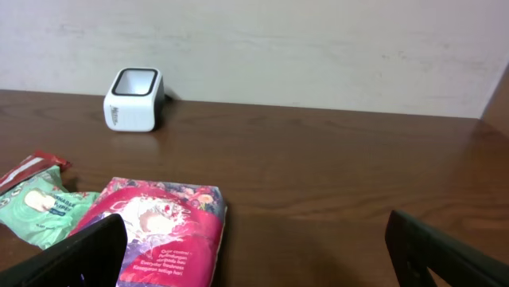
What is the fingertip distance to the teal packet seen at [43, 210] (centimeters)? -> 26.7 centimeters
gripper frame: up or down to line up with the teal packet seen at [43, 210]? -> down
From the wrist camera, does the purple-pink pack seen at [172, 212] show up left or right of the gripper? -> left
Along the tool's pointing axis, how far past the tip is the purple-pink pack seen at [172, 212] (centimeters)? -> 11.1 centimeters
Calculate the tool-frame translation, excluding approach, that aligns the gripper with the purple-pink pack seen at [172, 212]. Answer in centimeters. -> left 7.2 centimeters / down 8.2 centimeters
